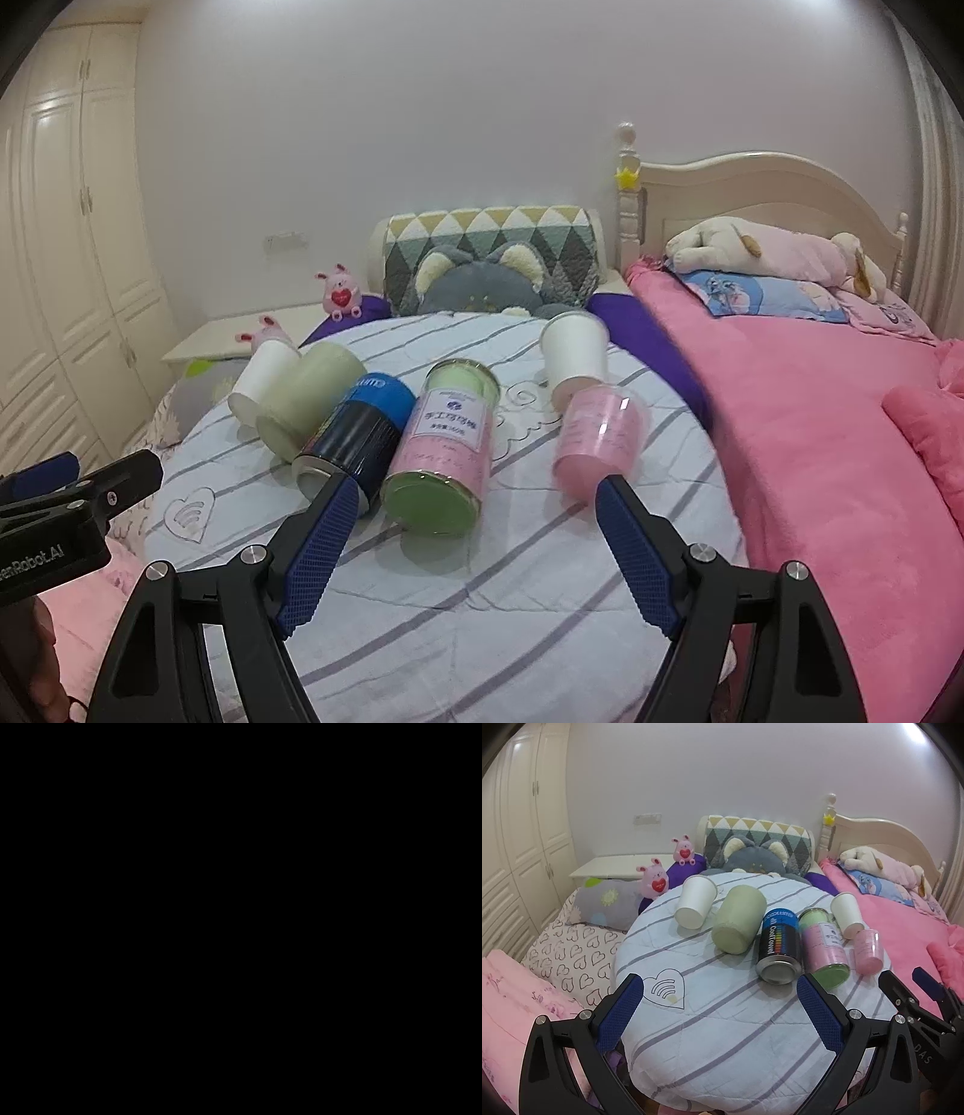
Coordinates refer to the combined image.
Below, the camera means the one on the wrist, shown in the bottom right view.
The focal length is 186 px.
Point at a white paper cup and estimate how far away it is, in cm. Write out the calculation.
Pixel: (695, 902)
Edges: (680, 895), (710, 909)
Span in the image = √((710 - 680)² + (909 - 895)²) = 33 px
Real span ≈ 5.8 cm
Distance from the camera = focal length · real span / span in the image = 186 · 5.8 / 33 = 32.7 cm
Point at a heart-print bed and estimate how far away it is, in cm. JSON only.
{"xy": [572, 955], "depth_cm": 74.3}
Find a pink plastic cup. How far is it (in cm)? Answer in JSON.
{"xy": [867, 951], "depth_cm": 23.2}
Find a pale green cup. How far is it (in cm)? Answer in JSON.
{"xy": [739, 919], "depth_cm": 26.5}
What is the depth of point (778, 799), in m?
0.96
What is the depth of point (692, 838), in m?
1.23
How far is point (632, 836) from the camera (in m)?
1.27
